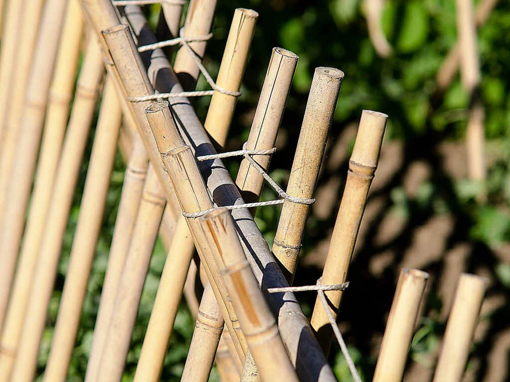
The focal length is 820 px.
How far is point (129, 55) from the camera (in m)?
0.67
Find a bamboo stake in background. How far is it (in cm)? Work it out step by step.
Pixel: (349, 218)
Edges: (324, 353), (376, 112)
Apparent size = sqrt((376 - 324)^2 + (353 - 112)^2) = 247 px
Actual size: about 18.0 cm
Depth = focal length * actual size / apparent size = 820 * 18.0 / 247 = 59.8 cm
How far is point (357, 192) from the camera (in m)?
0.60
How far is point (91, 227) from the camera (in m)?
0.89
